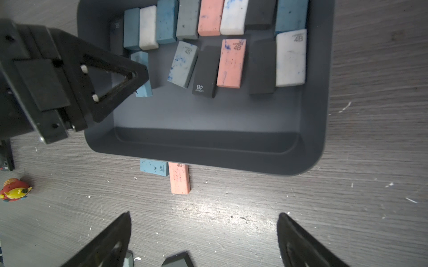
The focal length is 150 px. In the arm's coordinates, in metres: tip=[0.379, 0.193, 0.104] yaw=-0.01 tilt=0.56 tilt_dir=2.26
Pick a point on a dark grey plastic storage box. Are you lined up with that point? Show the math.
Dark grey plastic storage box: at (208, 150)
Where the gripper would land: (236, 176)
Offset right in the image ≈ -0.033 m
Offset up in the image ≈ 0.028 m
Image right, in the arm's axes = (cos(yaw), sin(yaw)) = (cos(-0.01), sin(-0.01)) = (1.000, -0.010)
Image up, in the arm's axes = (-sin(yaw), cos(yaw)) = (0.010, 1.000)
Move = offset right · image right + offset up · image up = -0.033 · (1.000, -0.010) + 0.028 · (0.010, 1.000) = (-0.033, 0.028) m
Target = tip + move = (0.379, 0.193) + (-0.033, 0.028) = (0.346, 0.221) m
Distance to move = √((-0.033)² + 0.028²) = 0.043 m
Lined up (within 0.02 m)? 0.043 ≥ 0.02, so no
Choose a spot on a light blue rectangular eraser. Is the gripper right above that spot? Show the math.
Light blue rectangular eraser: at (144, 91)
Where the gripper would land: (236, 176)
Offset right in the image ≈ -0.105 m
Offset up in the image ≈ 0.094 m
Image right, in the arm's axes = (cos(yaw), sin(yaw)) = (cos(-0.01), sin(-0.01)) = (1.000, -0.010)
Image up, in the arm's axes = (-sin(yaw), cos(yaw)) = (0.010, 1.000)
Move = offset right · image right + offset up · image up = -0.105 · (1.000, -0.010) + 0.094 · (0.010, 1.000) = (-0.104, 0.095) m
Target = tip + move = (0.379, 0.193) + (-0.104, 0.095) = (0.275, 0.288) m
Distance to move = √((-0.104)² + 0.095²) = 0.141 m
Lined up (within 0.02 m)? 0.141 ≥ 0.02, so no
